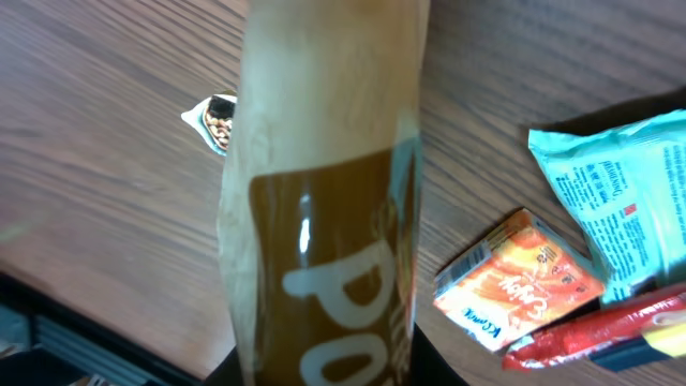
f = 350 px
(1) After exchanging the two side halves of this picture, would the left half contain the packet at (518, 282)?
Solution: yes
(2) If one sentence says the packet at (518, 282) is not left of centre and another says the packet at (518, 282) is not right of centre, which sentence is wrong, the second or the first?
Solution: the second
